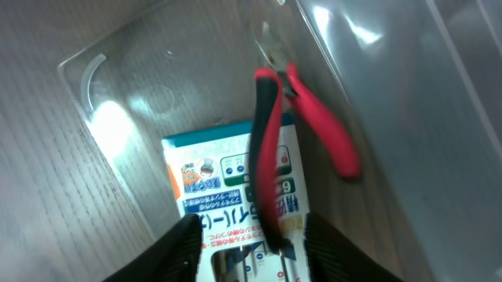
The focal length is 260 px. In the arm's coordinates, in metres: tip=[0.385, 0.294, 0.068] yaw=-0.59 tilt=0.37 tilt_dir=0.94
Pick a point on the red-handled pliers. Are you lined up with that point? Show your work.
Red-handled pliers: at (278, 81)
Where the gripper would land: (247, 198)
Offset right in the picture ≈ 0.018 m
Offset up in the picture ≈ 0.067 m
Picture right, in the arm's axes = (cos(yaw), sin(yaw)) = (cos(-0.59), sin(-0.59)) = (0.831, -0.556)
Picture up, in the arm's axes = (-sin(yaw), cos(yaw)) = (0.556, 0.831)
Move = offset right × picture right + offset up × picture up = 0.018 × (0.831, -0.556) + 0.067 × (0.556, 0.831) = (0.052, 0.046) m
New position = tip + move = (0.385, 0.294) + (0.052, 0.046) = (0.437, 0.340) m
Distance to move = √(0.052² + 0.046²) = 0.069 m
Lined up (within 0.02 m)? 0.069 ≥ 0.02, so no
